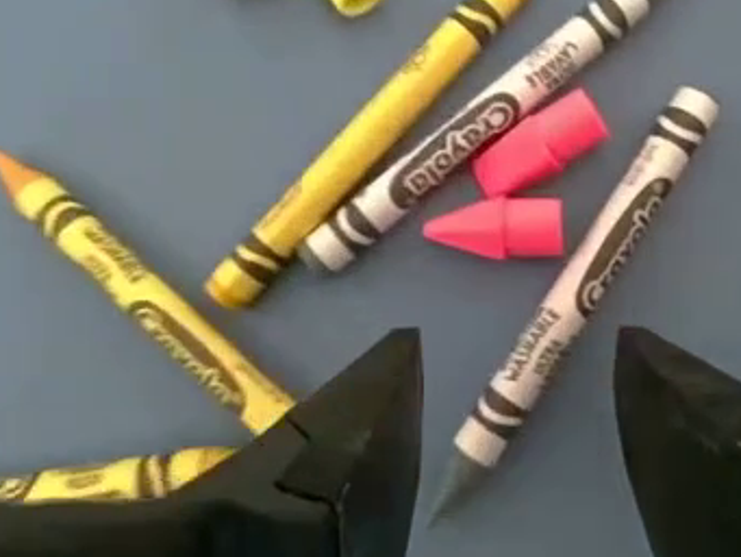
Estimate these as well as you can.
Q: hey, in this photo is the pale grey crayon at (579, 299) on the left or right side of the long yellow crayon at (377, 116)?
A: right
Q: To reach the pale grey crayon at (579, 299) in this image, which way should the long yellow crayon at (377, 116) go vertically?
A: down
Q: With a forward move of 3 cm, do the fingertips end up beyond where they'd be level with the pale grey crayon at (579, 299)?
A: Yes.
